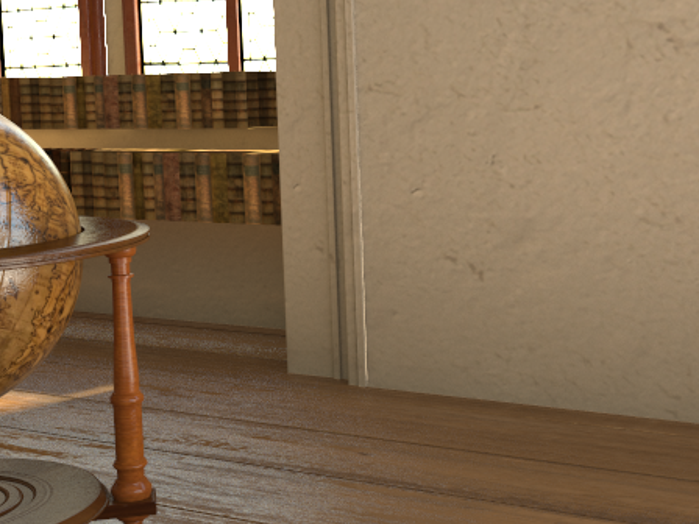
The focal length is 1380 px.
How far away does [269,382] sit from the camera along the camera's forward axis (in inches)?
255

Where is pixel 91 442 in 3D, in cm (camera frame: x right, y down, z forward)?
(-100, 70, 556)

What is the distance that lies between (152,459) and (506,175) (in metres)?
1.82

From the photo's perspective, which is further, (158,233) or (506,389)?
(158,233)

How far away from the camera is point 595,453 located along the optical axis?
5021mm

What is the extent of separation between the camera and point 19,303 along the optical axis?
12.0 feet

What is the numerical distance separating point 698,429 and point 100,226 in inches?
98.7

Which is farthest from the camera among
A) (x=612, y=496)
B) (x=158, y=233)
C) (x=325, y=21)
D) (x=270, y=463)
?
(x=158, y=233)

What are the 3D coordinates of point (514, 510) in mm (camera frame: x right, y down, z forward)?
(526, 793, 4415)

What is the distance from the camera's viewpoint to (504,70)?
5.67 m

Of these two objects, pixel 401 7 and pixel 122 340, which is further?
pixel 401 7

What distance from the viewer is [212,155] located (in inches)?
280

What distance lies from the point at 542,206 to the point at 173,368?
2187 mm

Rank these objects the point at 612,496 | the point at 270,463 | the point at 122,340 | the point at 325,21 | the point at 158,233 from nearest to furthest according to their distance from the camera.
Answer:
the point at 122,340 < the point at 612,496 < the point at 270,463 < the point at 325,21 < the point at 158,233

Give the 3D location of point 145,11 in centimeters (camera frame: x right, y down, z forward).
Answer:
(-117, -145, 812)

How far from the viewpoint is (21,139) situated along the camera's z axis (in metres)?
3.81

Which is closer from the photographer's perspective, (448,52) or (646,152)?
(646,152)

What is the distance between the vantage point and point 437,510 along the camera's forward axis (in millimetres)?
4456

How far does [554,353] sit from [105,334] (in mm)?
3127

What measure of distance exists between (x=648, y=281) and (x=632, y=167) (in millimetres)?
456

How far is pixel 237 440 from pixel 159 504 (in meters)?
0.80

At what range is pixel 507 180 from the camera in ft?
18.8

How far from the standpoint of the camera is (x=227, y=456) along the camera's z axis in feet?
17.2
